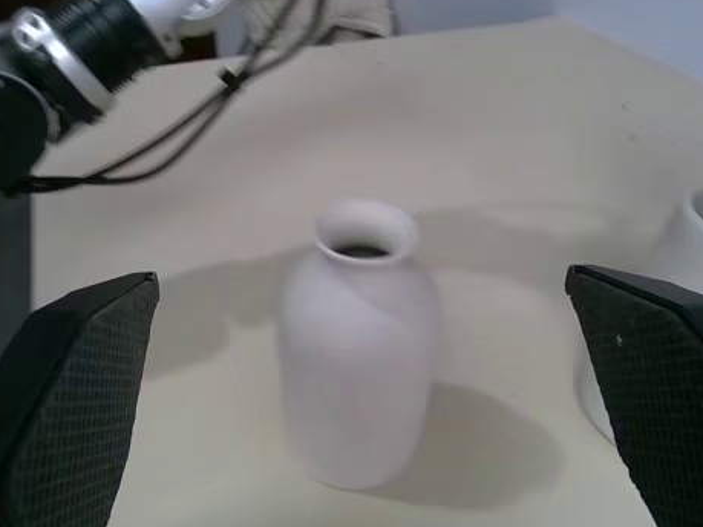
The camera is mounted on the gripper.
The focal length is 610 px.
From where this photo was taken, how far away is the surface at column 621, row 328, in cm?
Approximately 8.9 centimetres

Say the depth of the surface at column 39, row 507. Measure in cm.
Approximately 6.0 centimetres

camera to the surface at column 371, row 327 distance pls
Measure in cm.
Approximately 25.0 centimetres

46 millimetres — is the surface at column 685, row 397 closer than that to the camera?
No

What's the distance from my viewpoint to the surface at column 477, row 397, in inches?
Approximately 14.1 inches

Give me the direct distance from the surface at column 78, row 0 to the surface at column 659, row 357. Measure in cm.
Approximately 31.2 centimetres

